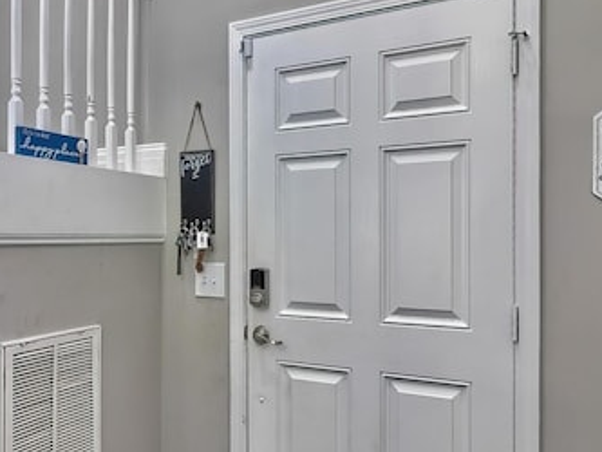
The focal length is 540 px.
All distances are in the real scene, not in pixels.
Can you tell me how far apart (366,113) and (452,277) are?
616 millimetres

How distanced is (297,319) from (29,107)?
1700 millimetres

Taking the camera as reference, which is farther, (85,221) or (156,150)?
(156,150)

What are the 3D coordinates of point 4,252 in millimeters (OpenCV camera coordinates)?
(-876, 77, 1496)

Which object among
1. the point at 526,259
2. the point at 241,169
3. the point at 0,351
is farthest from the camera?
the point at 241,169

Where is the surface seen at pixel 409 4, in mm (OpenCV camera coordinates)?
(338, -713, 1875)

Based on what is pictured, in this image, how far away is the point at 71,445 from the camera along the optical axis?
66.3 inches

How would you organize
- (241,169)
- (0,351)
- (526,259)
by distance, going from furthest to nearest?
(241,169), (526,259), (0,351)

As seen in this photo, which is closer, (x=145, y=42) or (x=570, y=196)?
(x=570, y=196)

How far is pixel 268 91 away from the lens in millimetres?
2044

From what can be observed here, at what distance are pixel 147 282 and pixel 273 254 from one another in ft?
1.76

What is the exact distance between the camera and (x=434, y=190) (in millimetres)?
1828

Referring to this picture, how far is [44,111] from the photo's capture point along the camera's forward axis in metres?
1.73

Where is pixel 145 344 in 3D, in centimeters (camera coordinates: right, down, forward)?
(-63, 48, 209)

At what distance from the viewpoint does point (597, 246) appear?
168cm

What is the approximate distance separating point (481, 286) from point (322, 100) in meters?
0.82

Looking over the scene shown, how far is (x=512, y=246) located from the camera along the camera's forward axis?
174cm

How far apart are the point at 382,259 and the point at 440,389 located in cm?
46

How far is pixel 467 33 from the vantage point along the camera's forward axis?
181 cm

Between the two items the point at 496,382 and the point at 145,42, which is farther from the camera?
the point at 145,42

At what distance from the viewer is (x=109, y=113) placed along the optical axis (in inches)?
80.7

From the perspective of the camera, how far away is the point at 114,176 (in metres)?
1.94

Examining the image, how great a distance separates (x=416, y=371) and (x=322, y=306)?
38 centimetres
